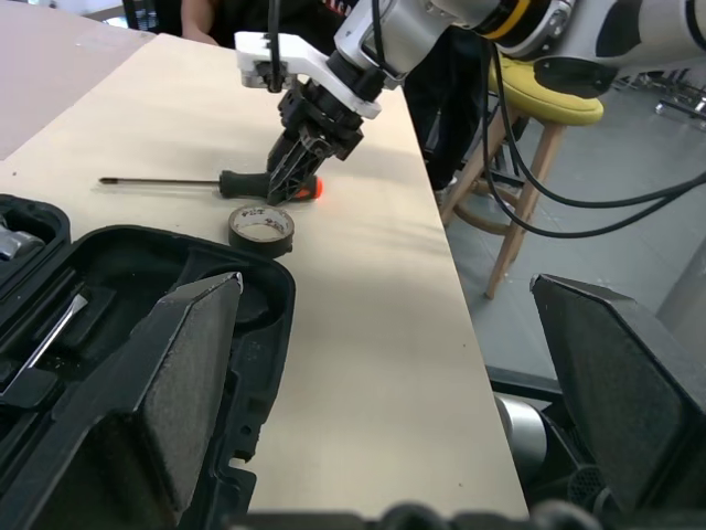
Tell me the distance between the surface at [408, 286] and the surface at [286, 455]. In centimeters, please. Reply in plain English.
The actual distance between the surface at [408, 286] and the surface at [286, 455] is close to 15.8 cm.
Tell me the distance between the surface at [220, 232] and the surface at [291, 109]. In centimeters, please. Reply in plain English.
The actual distance between the surface at [220, 232] and the surface at [291, 109] is close to 10.8 cm.
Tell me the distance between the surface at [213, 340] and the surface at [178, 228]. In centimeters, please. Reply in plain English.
The actual distance between the surface at [213, 340] and the surface at [178, 228] is close to 27.2 cm.
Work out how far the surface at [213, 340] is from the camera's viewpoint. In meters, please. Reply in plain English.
Along the camera's viewing axis, the surface at [213, 340] is 0.085 m out.
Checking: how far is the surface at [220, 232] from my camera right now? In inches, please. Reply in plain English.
Seen from the camera, the surface at [220, 232] lies at a depth of 13.3 in.
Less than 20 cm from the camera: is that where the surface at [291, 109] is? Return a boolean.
False
